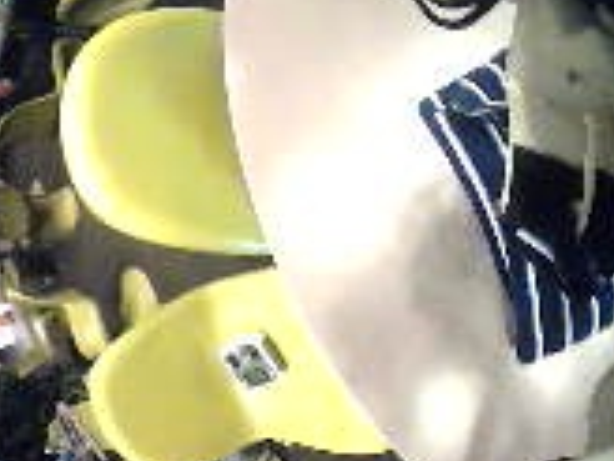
Relative to the camera, the surface at (x=20, y=226) is deeper than the surface at (x=293, y=73) by 110 cm.
By my estimate, the surface at (x=211, y=361) is 70 cm from the camera.
The camera depth at the surface at (x=46, y=331) is 173 cm.
